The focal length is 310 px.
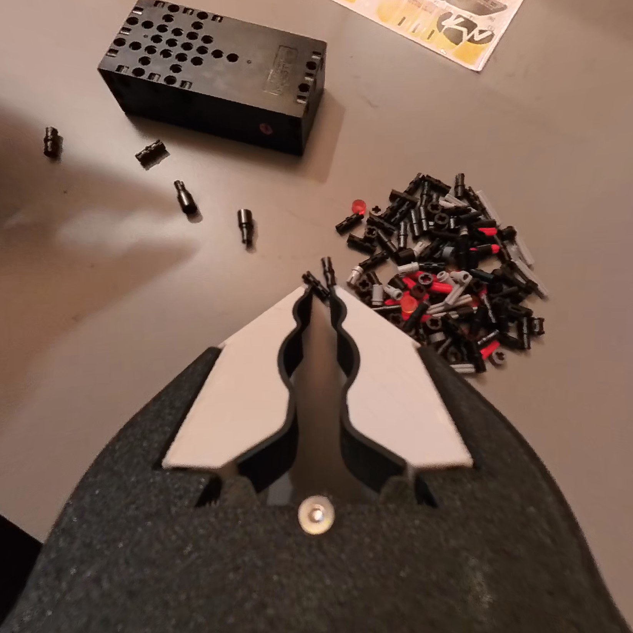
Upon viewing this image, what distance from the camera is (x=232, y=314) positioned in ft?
0.497

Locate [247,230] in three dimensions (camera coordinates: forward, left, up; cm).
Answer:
(15.8, 3.5, 4.3)

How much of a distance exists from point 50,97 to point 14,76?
0.084 ft

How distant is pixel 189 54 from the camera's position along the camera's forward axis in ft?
0.533

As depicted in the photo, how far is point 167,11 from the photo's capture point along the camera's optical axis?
17.0 centimetres

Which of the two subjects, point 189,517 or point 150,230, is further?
point 150,230

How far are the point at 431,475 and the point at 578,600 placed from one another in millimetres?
25

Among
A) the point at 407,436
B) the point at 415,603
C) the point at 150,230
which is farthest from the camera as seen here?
the point at 150,230

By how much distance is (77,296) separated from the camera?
0.150 m

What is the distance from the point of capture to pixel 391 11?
0.217 m

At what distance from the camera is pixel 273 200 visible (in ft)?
0.559

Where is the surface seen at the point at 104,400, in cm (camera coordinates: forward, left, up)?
(13.8, 9.2, -3.7)

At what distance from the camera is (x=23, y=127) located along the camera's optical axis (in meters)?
0.174

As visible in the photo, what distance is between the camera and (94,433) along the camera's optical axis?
13.4 cm

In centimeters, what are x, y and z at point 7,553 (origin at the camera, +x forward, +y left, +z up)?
(12.4, 12.0, -9.2)

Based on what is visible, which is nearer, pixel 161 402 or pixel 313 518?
pixel 313 518

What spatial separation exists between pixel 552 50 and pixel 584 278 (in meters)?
0.175

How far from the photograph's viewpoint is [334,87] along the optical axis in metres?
0.195

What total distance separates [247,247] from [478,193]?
0.436ft

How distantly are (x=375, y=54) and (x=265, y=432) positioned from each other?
245mm

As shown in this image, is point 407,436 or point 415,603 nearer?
point 415,603

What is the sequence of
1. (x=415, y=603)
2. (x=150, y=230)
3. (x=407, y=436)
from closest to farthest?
(x=415, y=603), (x=407, y=436), (x=150, y=230)

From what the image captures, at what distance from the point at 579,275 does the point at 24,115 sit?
1.043 ft
